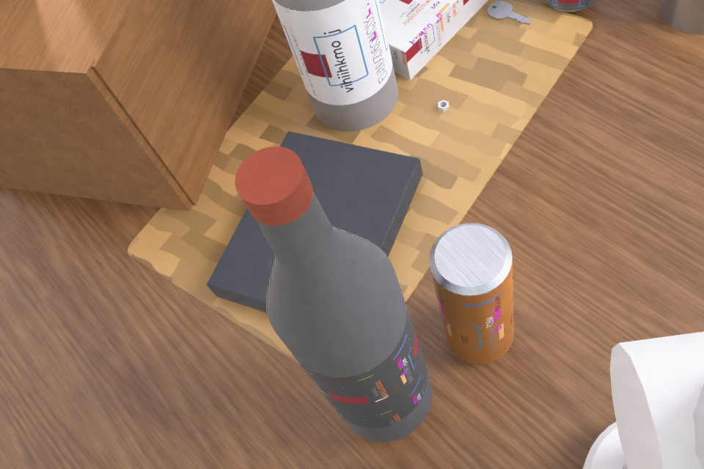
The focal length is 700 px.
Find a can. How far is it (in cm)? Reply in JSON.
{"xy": [474, 291], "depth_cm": 43.6}
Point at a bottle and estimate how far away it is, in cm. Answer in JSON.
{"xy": [336, 303], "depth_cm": 35.4}
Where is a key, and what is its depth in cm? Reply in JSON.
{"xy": [505, 12], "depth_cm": 72.4}
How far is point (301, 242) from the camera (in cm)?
31.7
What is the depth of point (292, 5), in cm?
55.9
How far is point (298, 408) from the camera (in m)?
0.56
